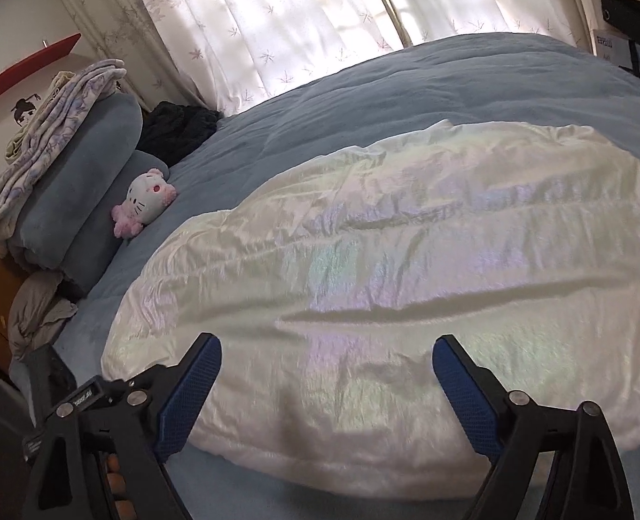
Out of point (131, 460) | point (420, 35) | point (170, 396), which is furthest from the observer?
point (420, 35)

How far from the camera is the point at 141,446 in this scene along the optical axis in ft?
0.168

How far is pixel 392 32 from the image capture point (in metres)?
1.060

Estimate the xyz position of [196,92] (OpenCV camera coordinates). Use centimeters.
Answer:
(-77.1, -104.0, 147.3)

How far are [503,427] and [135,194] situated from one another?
0.972 metres

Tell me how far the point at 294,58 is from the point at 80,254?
135.7cm

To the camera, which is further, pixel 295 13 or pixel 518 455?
pixel 295 13

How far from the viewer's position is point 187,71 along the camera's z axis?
4.465ft

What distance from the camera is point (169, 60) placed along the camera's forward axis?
4.268 ft

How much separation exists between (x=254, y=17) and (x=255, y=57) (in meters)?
0.249

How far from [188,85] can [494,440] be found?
1971 mm

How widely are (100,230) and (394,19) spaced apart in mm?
1559

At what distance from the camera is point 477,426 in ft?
0.240

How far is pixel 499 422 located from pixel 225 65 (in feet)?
6.017

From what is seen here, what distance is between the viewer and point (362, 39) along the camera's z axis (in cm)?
112.3

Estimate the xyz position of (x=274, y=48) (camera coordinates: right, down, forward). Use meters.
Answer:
(-0.240, -1.128, 1.234)

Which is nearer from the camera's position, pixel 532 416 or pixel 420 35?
pixel 532 416

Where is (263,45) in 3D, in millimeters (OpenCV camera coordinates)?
(-301, -1153, 1228)

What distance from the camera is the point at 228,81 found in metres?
1.412

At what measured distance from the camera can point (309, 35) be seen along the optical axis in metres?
1.158

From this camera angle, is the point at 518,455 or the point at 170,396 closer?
the point at 518,455

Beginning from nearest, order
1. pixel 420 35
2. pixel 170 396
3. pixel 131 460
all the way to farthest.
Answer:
1. pixel 131 460
2. pixel 170 396
3. pixel 420 35

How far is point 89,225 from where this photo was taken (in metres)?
0.775
